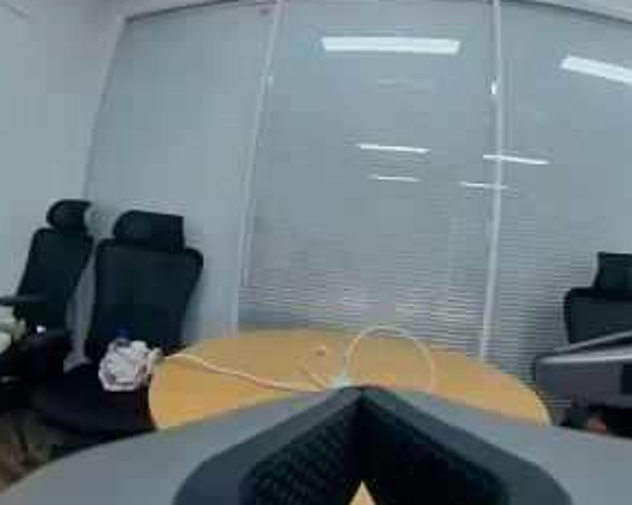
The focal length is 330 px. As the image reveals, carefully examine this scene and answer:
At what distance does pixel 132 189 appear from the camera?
1.64m

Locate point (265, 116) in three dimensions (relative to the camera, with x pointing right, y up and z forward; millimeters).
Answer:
(-241, 621, 1447)

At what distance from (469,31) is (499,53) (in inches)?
6.95

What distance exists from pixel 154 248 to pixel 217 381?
0.94m

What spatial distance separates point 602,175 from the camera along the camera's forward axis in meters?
1.08

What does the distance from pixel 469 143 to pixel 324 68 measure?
0.73 m

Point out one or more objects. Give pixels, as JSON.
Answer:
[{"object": "table", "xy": [235, 403]}]

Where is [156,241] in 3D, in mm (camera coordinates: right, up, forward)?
(-736, 43, 1469)

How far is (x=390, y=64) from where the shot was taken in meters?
1.30

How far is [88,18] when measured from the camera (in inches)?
63.48

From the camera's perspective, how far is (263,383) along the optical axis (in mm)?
763

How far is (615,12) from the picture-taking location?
0.98 meters

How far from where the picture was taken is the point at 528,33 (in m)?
1.13

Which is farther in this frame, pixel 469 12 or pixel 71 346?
pixel 71 346

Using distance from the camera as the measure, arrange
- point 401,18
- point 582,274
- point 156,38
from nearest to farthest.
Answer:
point 582,274 < point 401,18 < point 156,38

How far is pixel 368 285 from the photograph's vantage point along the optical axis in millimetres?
1342

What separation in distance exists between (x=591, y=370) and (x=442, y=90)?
1.39 meters

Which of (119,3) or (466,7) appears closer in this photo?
(466,7)
